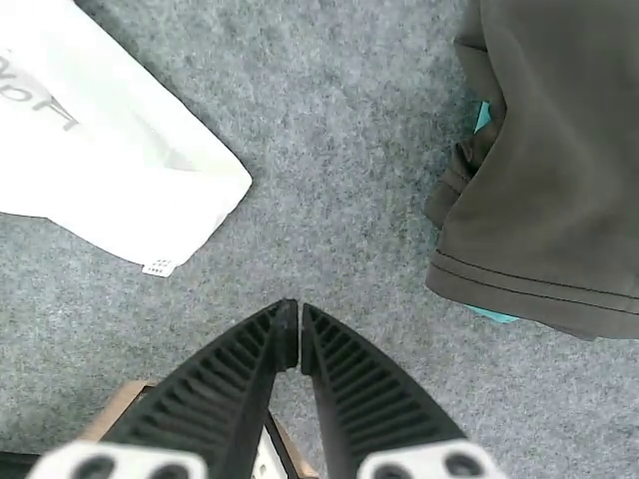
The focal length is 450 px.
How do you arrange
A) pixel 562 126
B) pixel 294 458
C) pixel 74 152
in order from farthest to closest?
pixel 294 458 > pixel 74 152 > pixel 562 126

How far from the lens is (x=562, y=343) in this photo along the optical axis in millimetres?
270

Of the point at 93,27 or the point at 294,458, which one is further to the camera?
the point at 294,458

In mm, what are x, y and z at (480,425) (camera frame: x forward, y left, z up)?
(277, -93, -114)

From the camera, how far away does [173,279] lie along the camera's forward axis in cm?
24.2

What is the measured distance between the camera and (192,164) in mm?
230

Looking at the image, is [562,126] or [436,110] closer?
[562,126]

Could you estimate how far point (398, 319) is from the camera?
258 mm

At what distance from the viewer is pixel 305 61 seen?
0.734 ft

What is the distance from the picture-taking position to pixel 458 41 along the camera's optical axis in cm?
22.5

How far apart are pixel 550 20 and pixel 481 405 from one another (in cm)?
21.2

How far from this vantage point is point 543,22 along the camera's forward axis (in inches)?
7.89

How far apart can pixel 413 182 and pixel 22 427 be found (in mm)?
258

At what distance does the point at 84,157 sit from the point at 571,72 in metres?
0.23

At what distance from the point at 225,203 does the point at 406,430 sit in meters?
0.17

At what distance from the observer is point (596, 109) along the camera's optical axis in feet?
0.68

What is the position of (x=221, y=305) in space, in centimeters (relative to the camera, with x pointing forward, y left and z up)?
(24.7, 5.9, -3.6)

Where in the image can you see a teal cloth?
[485,119]
